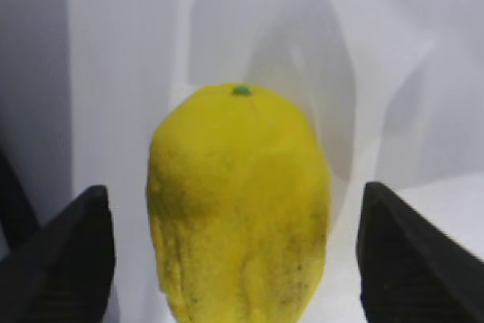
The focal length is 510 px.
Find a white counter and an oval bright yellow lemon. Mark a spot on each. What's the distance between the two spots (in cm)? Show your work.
White counter: pixel (421, 38), depth ≈ 12.3 cm
Oval bright yellow lemon: pixel (240, 218), depth ≈ 11.7 cm
Offset in the image plane ≈ 6.1 cm
Depth offset = 12.3 − 11.7 = 0.6 cm
Straight-line distance = √(offset in the image plane² + depth offset²) = √(6.1² + 0.6²) = 6.1 cm
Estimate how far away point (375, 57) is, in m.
0.129
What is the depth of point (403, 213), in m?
0.102
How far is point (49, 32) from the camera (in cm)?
17.9
